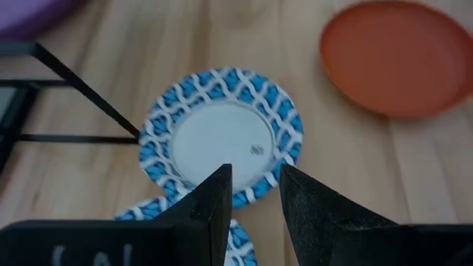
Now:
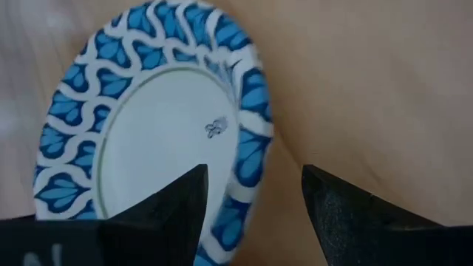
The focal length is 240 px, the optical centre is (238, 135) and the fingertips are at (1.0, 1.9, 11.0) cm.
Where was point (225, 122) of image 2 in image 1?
[262, 150]
